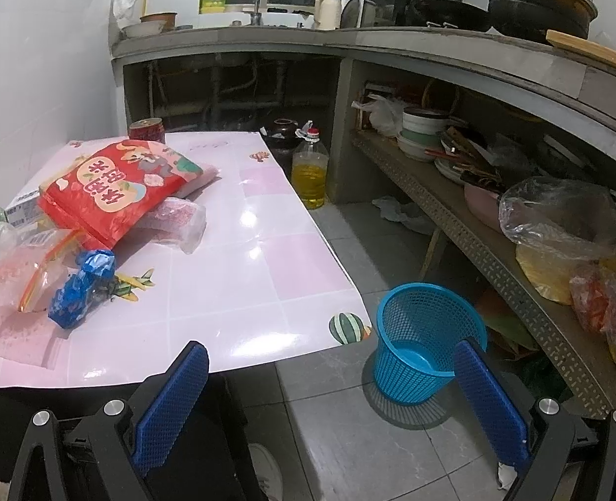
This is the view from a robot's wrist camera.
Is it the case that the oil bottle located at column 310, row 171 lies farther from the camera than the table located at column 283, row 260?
Yes.
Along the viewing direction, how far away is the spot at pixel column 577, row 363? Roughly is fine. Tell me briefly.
I'd estimate 0.33 m.
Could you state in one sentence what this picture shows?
The picture shows a cluttered kitchen seen from above a gripper, with a covered table on the left, a basket on the floor and a storage shelf beneath a counter on the right.
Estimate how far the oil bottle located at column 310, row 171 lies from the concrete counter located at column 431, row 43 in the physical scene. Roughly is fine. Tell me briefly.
Approximately 0.81 m.
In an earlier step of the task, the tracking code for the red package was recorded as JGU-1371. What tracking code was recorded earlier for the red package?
The code was JGU-1371.
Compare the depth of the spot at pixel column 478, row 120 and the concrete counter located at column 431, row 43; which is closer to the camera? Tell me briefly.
The concrete counter located at column 431, row 43 is closer to the camera.
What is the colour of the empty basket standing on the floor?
The basket on the floor is blue.
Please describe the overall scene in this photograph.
The scene shows a kitchen with a table covered by a glossy pink and white cloth, on which several packages and plastic bags are gathered at the left. A perforated basket stands on the grey tiled floor, and a bottle of yellow liquid is placed near the far end of the table. A grey counter runs along the back and right side, with dishes and plastic bags stored on the shelf beneath it.
